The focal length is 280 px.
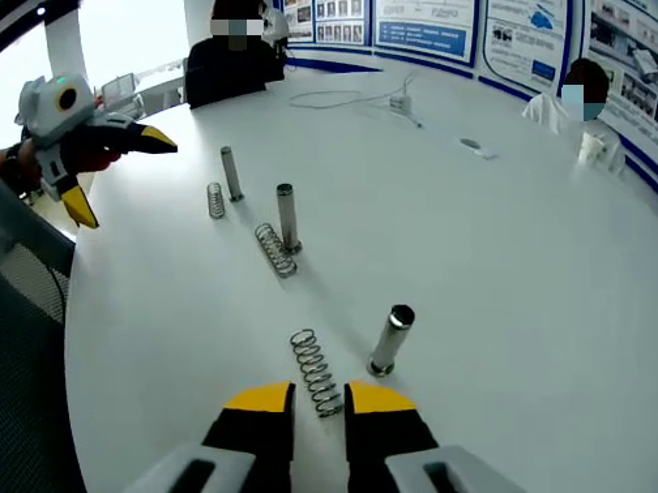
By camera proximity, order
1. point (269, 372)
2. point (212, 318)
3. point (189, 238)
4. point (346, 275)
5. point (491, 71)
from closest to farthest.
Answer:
point (269, 372), point (212, 318), point (346, 275), point (189, 238), point (491, 71)

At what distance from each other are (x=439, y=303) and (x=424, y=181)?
0.554ft

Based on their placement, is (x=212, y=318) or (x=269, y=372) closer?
(x=269, y=372)

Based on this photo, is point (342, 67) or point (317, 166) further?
point (342, 67)

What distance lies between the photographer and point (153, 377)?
13.5 centimetres

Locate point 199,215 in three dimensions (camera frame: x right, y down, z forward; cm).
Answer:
(-13.0, -3.2, 25.4)

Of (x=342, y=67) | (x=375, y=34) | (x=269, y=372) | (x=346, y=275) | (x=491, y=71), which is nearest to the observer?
(x=269, y=372)

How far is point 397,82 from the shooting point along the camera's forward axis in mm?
795

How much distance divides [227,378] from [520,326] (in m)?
0.204

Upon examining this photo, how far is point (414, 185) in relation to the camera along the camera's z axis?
0.294 m

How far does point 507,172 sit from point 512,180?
0.024m

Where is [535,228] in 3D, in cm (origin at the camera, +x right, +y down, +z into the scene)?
(23.3, -2.2, 24.5)

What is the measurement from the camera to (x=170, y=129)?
48.7 centimetres

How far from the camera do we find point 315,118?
0.468 metres

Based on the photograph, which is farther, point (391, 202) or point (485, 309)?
point (391, 202)

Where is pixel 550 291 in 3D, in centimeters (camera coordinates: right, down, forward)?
(19.7, 3.8, 18.4)

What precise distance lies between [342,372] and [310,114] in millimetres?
473

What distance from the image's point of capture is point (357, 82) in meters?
0.758

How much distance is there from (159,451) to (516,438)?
0.687ft

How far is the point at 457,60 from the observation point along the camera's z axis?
1699 millimetres

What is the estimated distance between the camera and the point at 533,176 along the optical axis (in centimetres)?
34.3

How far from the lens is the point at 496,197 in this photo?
286 millimetres

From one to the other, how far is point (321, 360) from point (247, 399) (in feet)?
0.226
